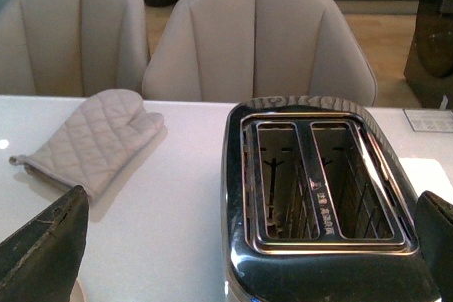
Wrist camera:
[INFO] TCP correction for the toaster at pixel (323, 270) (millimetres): right by 61; down by 149
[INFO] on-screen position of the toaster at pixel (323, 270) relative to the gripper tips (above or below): below
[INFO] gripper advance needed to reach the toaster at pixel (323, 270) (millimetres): 97
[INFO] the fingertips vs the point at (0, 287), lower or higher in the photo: higher
